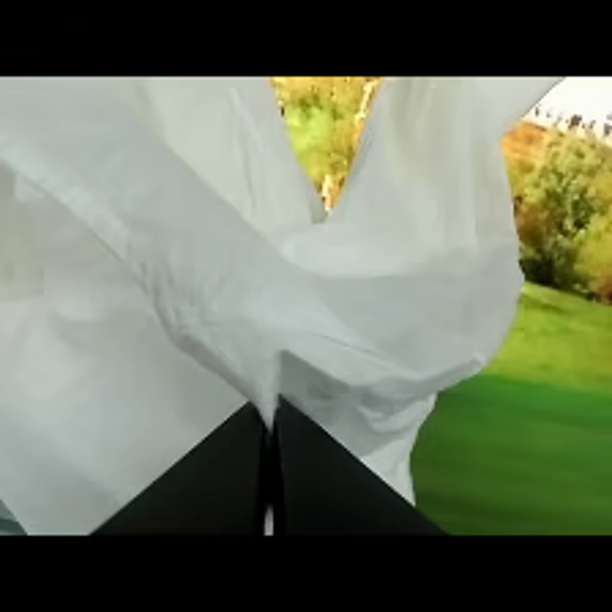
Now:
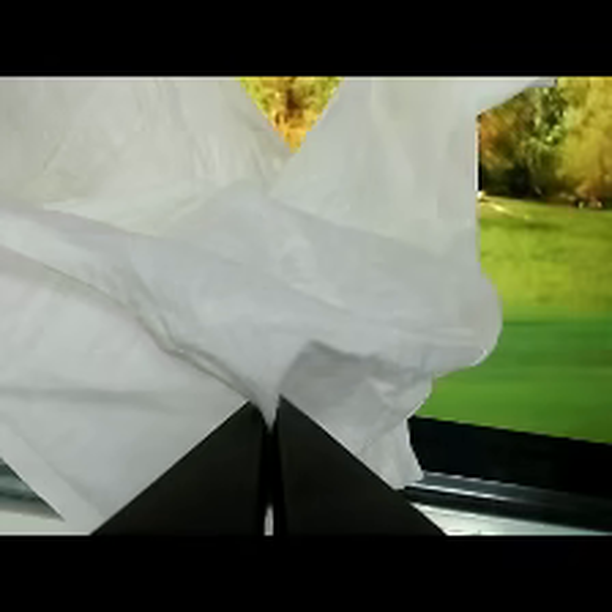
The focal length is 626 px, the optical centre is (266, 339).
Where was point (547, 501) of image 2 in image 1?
out of view
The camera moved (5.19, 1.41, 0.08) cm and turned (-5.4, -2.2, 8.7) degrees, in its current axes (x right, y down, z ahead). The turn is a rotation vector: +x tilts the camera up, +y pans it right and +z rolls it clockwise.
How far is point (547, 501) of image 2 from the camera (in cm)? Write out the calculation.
Same point in image 1: out of view, so can't triangulate
Estimated depth ≈ 40.4 cm
